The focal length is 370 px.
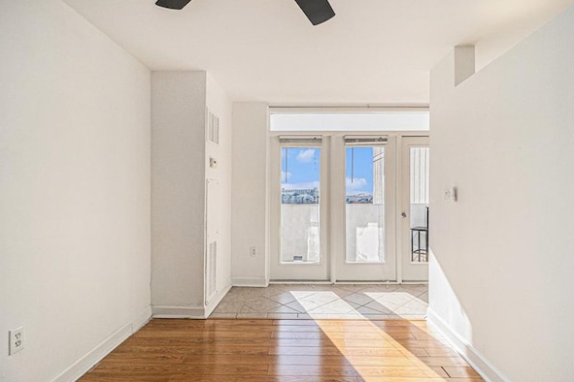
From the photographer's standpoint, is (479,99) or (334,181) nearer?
(479,99)

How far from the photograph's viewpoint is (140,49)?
9.94 ft

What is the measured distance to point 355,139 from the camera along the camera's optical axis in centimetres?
475

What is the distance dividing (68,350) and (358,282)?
133 inches

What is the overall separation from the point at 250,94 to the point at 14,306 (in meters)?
3.14

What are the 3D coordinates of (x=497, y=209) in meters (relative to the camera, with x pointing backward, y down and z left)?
(-2.20, 0.11, -1.28)

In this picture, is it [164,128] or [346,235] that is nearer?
[164,128]

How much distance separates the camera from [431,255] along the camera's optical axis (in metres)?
3.30

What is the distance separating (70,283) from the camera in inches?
91.0

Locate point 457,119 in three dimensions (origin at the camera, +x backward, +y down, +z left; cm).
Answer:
(-278, -54, -130)

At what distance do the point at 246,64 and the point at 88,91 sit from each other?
136 centimetres

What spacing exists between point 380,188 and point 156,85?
290 centimetres

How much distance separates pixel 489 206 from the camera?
90.8 inches

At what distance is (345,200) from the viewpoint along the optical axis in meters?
4.76

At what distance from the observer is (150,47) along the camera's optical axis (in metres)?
2.97

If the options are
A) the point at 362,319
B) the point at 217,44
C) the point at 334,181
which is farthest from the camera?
the point at 334,181

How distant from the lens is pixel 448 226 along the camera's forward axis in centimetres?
295

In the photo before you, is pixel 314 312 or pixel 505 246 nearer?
pixel 505 246

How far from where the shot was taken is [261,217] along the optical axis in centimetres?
462

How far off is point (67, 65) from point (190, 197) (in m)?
1.52

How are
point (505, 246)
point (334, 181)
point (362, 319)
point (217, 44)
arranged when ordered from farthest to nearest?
point (334, 181) > point (362, 319) > point (217, 44) > point (505, 246)

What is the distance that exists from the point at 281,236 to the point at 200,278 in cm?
157

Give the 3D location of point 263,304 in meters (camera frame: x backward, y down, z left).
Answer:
(-3.87, 1.20, 0.24)
